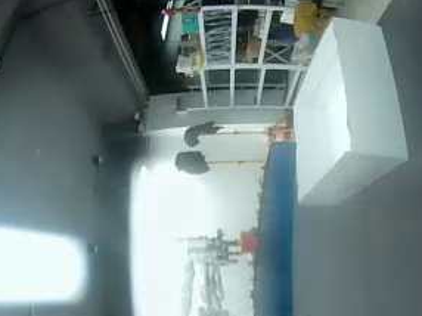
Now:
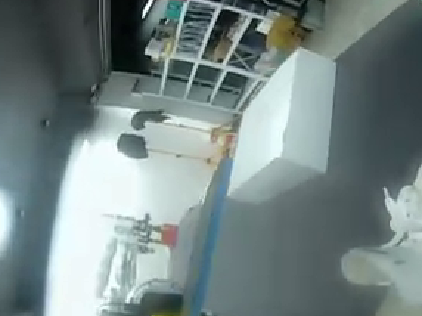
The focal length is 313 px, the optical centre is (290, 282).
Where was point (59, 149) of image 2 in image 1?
[119, 181]
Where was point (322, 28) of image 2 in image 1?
[345, 4]
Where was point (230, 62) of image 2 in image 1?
[266, 60]
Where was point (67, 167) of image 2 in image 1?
[130, 196]
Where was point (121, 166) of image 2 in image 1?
[186, 183]
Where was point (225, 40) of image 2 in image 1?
[252, 39]
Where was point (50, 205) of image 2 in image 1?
[123, 236]
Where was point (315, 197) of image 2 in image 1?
[401, 191]
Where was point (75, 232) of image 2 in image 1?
[154, 256]
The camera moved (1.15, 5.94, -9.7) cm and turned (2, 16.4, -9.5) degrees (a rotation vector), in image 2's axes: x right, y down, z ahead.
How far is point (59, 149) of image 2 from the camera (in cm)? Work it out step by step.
Same point in image 1: (119, 181)
Lens distortion: too large to triangulate
Estimated depth ≈ 372.6 cm
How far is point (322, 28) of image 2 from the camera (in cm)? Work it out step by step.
Same point in image 1: (345, 4)
Lens distortion: too large to triangulate
Estimated depth ≈ 234.6 cm
